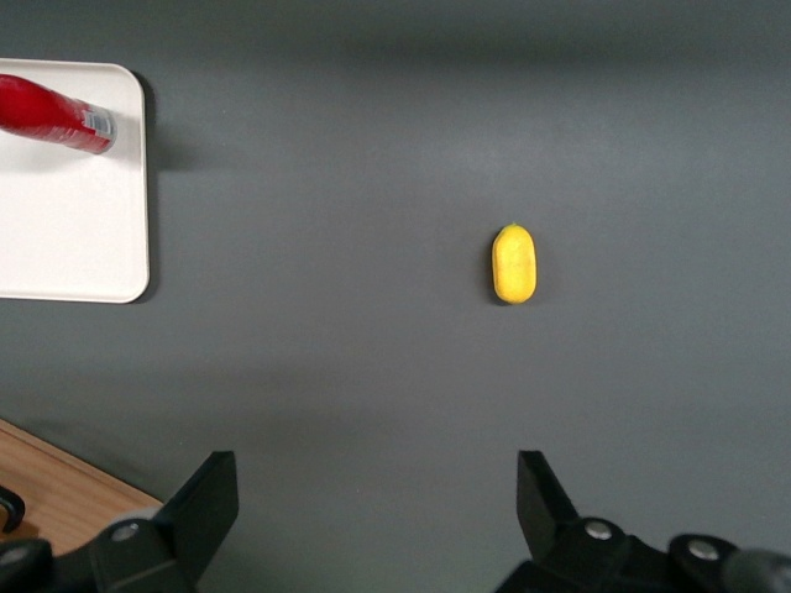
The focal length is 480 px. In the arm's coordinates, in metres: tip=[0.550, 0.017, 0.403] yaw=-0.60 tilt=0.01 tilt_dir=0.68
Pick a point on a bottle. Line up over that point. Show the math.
Bottle: pixel (33, 111)
Going straight down, the gripper lands at: (394, 300)
Error right in the image ≈ -0.299 m
Error up in the image ≈ 0.188 m
Image right, in the arm's axes = (cos(yaw), sin(yaw)) = (cos(-0.60), sin(-0.60)) = (0.825, -0.565)
Image up, in the arm's axes = (-sin(yaw), cos(yaw)) = (0.565, 0.825)
Move = error right · image right + error up · image up = -0.299 · (0.825, -0.565) + 0.188 · (0.565, 0.825) = (-0.140, 0.324) m
New position = tip + move = (0.550, 0.017) + (-0.140, 0.324) = (0.410, 0.341) m
Distance to move = √((-0.140)² + 0.324²) = 0.353 m
Lined up already (within 0.02 m)? 0.353 ≥ 0.02, so no
